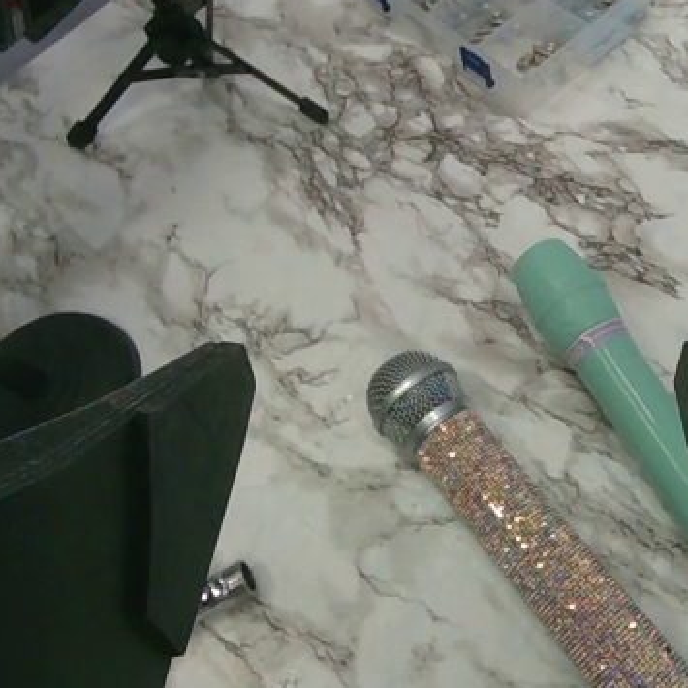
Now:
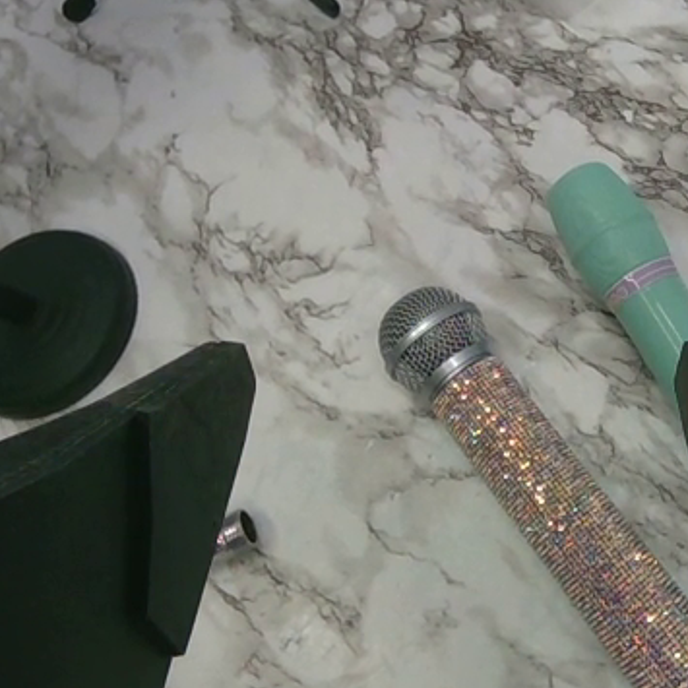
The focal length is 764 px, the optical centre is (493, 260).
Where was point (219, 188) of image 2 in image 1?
[217, 271]
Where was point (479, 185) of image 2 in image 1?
[452, 262]
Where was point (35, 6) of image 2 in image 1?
[45, 113]
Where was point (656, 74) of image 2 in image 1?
[603, 163]
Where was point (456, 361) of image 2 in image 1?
[436, 414]
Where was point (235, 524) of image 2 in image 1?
[236, 574]
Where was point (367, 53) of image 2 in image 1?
[349, 149]
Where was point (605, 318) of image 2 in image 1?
[567, 375]
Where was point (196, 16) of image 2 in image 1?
[194, 119]
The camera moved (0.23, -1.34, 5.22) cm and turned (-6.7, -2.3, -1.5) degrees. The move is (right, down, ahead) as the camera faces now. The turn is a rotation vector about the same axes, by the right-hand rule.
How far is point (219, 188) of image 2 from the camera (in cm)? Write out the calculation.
Match in image 1: (217, 271)
Lens distortion: small
Without the rotation = (217, 271) rotated by (6.7, 2.3, 1.5) degrees = (251, 175)
Shift in x = 251 − 219 = 32 px
Pixels from centre = 251 − 493 = -242 px
Depth = (focal length × move right − pixels from centre × move ahead) ÷ shift = (764 × 0.23 − (-242) × 5.22) ÷ 32 = (175.72 − (-1263.24)) ÷ 32 = 1438.96 ÷ 32 = 45.0 cm
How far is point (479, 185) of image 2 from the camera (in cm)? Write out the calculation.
Match in image 1: (452, 262)
Lens distortion: small
Without the rotation = (452, 262) rotated by (6.7, 2.3, 1.5) degrees = (484, 172)
Shift in y = 172 − 185 = -13 px
Pixels from centre = 172 − 260 = -88 px
Depth = (focal length × move down − pixels from centre × move ahead) ÷ shift = (764 × (-1.34) − (-88) × 5.22) ÷ (-13) = (-1023.76 − (-459.36)) ÷ (-13) = -564.4 ÷ (-13) = 43.4 cm
